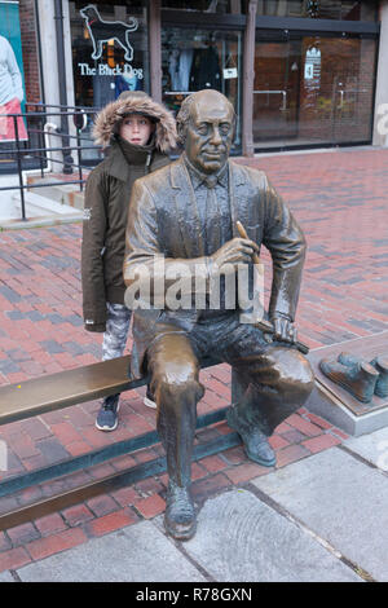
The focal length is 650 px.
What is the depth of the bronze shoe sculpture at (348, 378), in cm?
354.9
